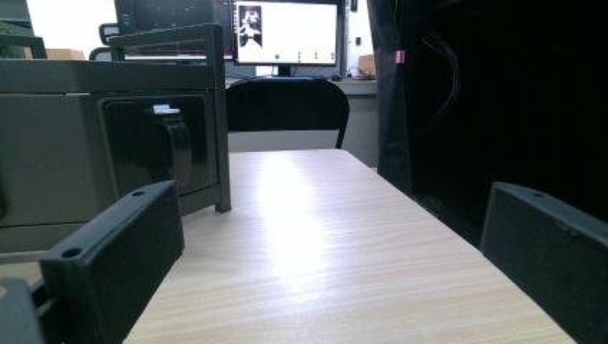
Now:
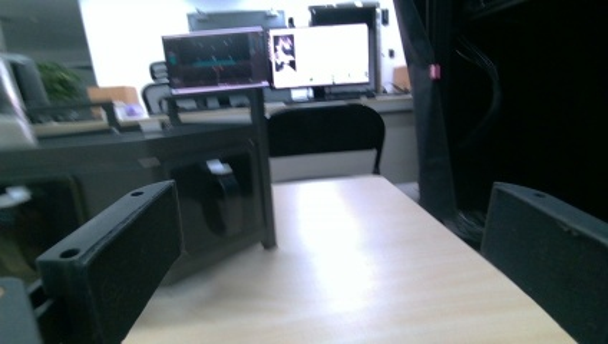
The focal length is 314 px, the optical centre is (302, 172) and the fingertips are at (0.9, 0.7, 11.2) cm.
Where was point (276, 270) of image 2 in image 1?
[228, 232]
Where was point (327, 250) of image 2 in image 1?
[286, 214]
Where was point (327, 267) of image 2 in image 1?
[285, 230]
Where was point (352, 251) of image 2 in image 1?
[312, 216]
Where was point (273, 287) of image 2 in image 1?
[223, 248]
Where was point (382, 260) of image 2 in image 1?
[342, 224]
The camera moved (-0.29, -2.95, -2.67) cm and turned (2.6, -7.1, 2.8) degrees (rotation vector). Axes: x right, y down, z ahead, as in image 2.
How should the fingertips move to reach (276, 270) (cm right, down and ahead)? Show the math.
Match in image 1: (228, 232)
Lens distortion: small
Without the rotation = (228, 232) rotated by (-2.6, 7.1, -2.8) degrees = (271, 248)
Parallax in y = 248 - 270 = -22 px
Pixels from centre = 248 - 172 = 76 px
Depth = (focal length * move down - pixels from centre * move ahead) / parallax = (314 * (-2.95) - 76 * (-2.67)) / (-22) = (-926.3 - (-202.92)) / (-22) = -723.38 / (-22) = 32.9 cm
Right of the camera = (x - centre x) * depth / focal length = (276 - 302) * 32.9 / 314 = -2.7 cm
Down from the camera = (y - centre y) * depth / focal length = (270 - 172) * 32.9 / 314 = 10.3 cm
From the fingertips = (right, down, depth) - fingertips = (-2.7, 10.3, 32.9) - (0.9, 0.7, 11.2) = (-3.6, 9.6, 21.7) cm
Is that point where the fingertips would close? no
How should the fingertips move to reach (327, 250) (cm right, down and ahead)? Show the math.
Match in image 1: (286, 214)
Lens distortion: small
Without the rotation = (286, 214) rotated by (-2.6, 7.1, -2.8) degrees = (327, 228)
Parallax in y = 228 - 250 = -22 px
Pixels from centre = 228 - 172 = 56 px
Depth = (focal length * move down - pixels from centre * move ahead) / parallax = (314 * (-2.95) - 56 * (-2.67)) / (-22) = (-926.3 - (-149.52)) / (-22) = -776.78 / (-22) = 35.3 cm
Right of the camera = (x - centre x) * depth / focal length = (327 - 302) * 35.3 / 314 = 2.8 cm
Down from the camera = (y - centre y) * depth / focal length = (250 - 172) * 35.3 / 314 = 8.8 cm
From the fingertips = (right, down, depth) - fingertips = (2.8, 8.8, 35.3) - (0.9, 0.7, 11.2) = (1.9, 8.1, 24.1) cm
Is that point where the fingertips would close? no
